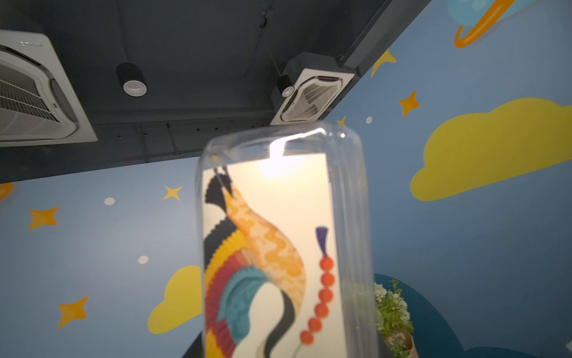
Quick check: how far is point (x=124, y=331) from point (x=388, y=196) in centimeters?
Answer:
Approx. 78.6 centimeters.
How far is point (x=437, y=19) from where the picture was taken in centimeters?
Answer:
Approx. 52.3 centimeters.
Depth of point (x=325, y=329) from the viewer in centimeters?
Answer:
Approx. 6.1 centimeters.
